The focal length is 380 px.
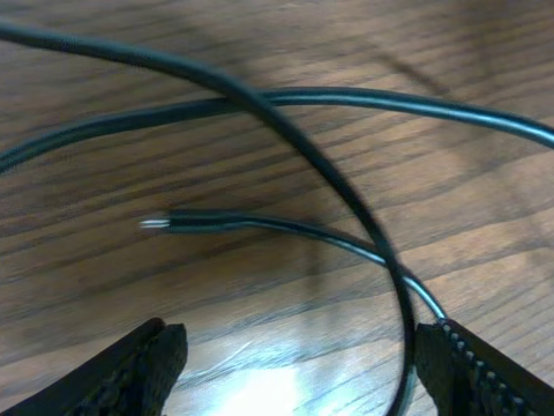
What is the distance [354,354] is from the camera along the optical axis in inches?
5.55

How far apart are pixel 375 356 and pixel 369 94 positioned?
103 mm

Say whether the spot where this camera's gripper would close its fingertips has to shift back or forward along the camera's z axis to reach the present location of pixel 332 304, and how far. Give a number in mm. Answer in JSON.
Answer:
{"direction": "forward", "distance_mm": 46}

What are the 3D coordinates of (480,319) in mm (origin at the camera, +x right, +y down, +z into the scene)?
(86, 47, 151)

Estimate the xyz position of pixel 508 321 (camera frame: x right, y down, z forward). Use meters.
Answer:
(0.100, 0.049, 0.153)

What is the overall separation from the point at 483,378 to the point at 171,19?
14.5 cm

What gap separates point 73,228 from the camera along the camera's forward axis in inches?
5.04

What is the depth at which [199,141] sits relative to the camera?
0.137 meters

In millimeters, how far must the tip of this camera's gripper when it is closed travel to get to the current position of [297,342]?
45

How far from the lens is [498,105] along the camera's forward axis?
0.160 m

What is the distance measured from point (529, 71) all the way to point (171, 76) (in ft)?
0.516

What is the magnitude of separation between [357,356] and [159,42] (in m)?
0.137

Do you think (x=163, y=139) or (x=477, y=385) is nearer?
(x=477, y=385)

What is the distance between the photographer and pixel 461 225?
153mm

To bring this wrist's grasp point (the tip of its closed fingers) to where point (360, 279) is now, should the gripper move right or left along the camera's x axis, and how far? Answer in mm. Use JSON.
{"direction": "right", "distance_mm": 27}

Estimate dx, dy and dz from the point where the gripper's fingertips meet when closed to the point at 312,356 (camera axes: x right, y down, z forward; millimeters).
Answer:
(7, 21, 43)

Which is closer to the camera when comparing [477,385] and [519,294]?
[477,385]

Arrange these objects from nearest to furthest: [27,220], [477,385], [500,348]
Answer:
1. [477,385]
2. [27,220]
3. [500,348]

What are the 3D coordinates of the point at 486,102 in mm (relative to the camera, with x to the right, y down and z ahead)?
(93, -47, 159)

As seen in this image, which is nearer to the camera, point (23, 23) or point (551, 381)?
point (23, 23)

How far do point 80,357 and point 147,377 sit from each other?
0.055 metres

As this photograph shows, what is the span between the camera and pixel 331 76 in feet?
0.484

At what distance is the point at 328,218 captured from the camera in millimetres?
143

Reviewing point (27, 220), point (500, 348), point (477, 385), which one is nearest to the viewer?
point (477, 385)

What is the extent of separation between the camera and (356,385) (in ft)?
0.460

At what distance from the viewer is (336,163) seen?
0.145 m

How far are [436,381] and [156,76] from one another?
13.1 cm
